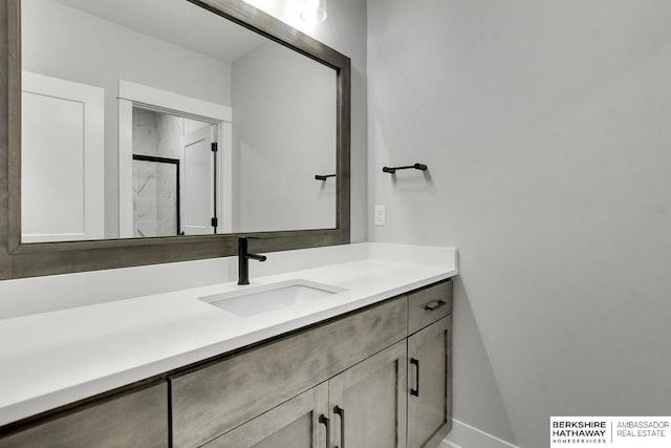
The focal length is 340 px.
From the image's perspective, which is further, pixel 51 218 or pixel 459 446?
pixel 459 446

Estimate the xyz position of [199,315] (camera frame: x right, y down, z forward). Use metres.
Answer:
(-0.36, 0.24, 0.91)

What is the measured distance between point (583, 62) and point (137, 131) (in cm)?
161

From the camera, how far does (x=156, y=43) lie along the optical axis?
3.78 feet

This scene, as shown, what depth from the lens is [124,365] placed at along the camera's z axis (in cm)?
60

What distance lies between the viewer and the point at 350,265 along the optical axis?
68.9 inches

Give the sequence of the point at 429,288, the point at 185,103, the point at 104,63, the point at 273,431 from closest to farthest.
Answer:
the point at 273,431
the point at 104,63
the point at 185,103
the point at 429,288

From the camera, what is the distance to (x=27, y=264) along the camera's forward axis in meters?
0.91

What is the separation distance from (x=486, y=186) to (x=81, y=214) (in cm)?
152

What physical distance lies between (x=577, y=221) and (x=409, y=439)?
1.06 meters

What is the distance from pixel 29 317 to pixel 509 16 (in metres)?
1.99

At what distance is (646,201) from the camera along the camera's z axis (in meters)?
1.18

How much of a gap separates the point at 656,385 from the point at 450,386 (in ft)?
2.46

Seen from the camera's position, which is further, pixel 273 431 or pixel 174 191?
pixel 174 191

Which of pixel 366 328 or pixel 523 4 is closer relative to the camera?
pixel 366 328

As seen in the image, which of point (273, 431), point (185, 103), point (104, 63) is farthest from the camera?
point (185, 103)

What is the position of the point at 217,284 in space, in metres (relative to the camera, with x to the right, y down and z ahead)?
(-0.44, 0.23, 1.29)

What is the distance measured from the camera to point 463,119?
1596 millimetres

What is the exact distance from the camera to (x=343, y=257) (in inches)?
71.9

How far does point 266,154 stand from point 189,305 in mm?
747

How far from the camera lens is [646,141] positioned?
3.85 ft

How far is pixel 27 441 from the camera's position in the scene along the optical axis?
1.68 feet

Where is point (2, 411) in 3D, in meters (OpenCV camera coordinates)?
(-0.46, 0.26, 0.48)
